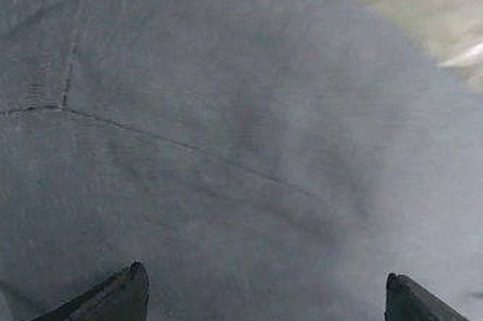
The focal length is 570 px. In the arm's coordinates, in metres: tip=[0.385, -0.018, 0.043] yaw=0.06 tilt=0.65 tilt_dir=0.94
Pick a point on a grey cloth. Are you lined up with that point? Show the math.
Grey cloth: at (88, 75)
Spot straight below the gripper: (225, 238)
Offset right in the image ≈ -0.035 m
Offset up in the image ≈ 0.051 m
Image right, in the arm's axes = (cos(yaw), sin(yaw)) = (cos(0.06), sin(0.06)) = (0.998, 0.060)
Image up, in the arm's axes = (-sin(yaw), cos(yaw)) = (-0.060, 0.998)
Move = offset right × image right + offset up × image up = -0.035 × (0.998, 0.060) + 0.051 × (-0.060, 0.998) = (-0.038, 0.049) m
Goal = tip + move = (0.385, -0.018) + (-0.038, 0.049) = (0.347, 0.031) m
Distance to move = √((-0.038)² + 0.049²) = 0.062 m
Lined up (within 0.02 m)? 0.062 ≥ 0.02, so no
